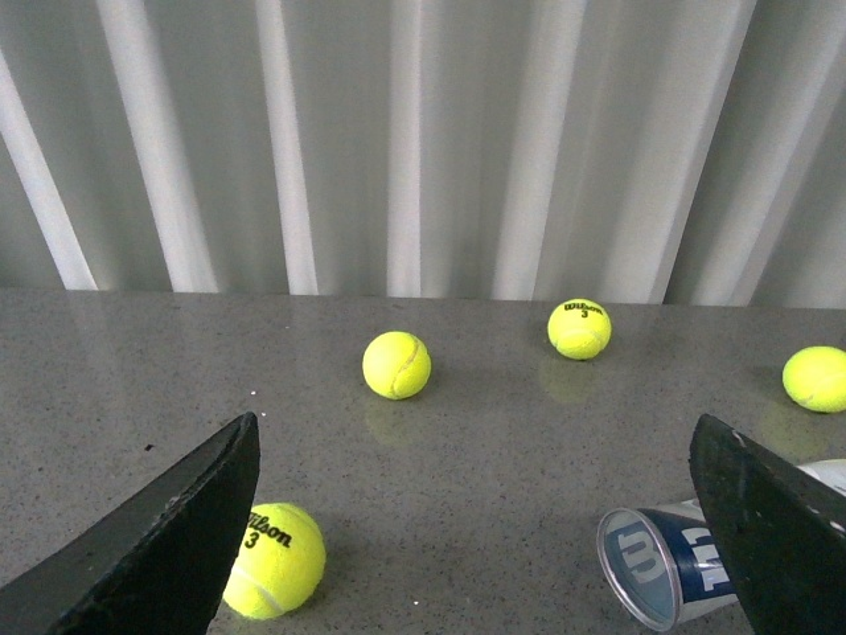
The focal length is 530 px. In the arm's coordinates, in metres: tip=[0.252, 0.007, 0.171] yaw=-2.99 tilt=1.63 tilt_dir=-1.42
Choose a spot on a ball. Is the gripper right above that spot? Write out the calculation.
Ball: at (283, 562)
Where the gripper would land: below the picture
Error right in the picture ≈ -0.087 m
Error up in the picture ≈ 0.135 m
Picture right, in the arm's axes = (cos(yaw), sin(yaw)) = (cos(-2.99), sin(-2.99)) = (-0.989, -0.151)
Picture up, in the arm's axes = (-sin(yaw), cos(yaw)) = (0.151, -0.989)
Move = error right · picture right + error up · picture up = -0.087 · (-0.989, -0.151) + 0.135 · (0.151, -0.989) = (0.106, -0.120) m
Target = tip + move = (0.252, 0.007) + (0.106, -0.120) = (0.358, -0.113) m
Distance to move = √(0.106² + (-0.120)²) = 0.160 m
Lined up (within 0.02 m)? 0.160 ≥ 0.02, so no
